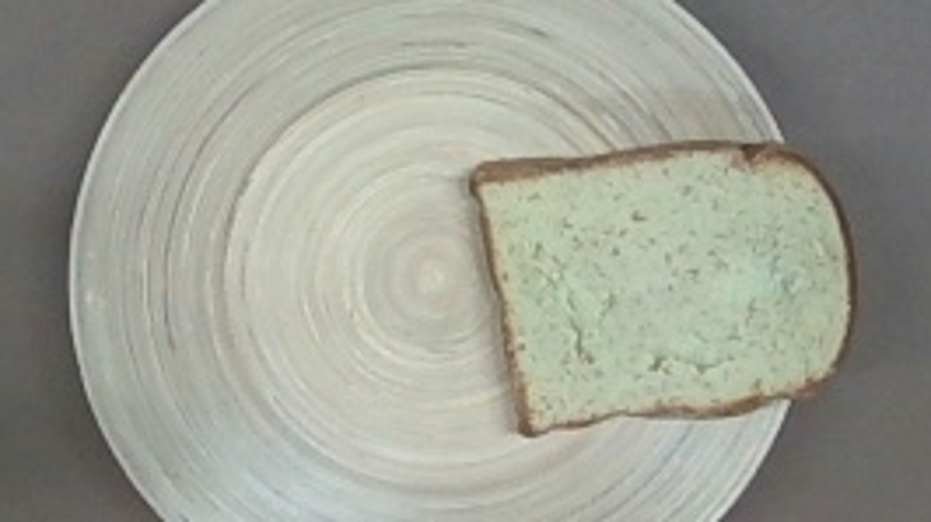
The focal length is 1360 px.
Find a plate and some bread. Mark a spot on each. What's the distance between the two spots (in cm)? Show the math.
Plate: at (288, 331), depth: about 58.3 cm
Bread: at (666, 278), depth: about 54.0 cm
Difference across the image: about 15.6 cm
Depth difference = 58.3 - 54.0 = 4.3 cm
Total distance = sqrt(difference across the image^2 + depth difference^2) = sqrt(15.6^2 + 4.3^2) = 16.2 cm
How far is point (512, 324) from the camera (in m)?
0.564
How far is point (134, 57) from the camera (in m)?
0.578
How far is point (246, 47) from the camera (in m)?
0.548
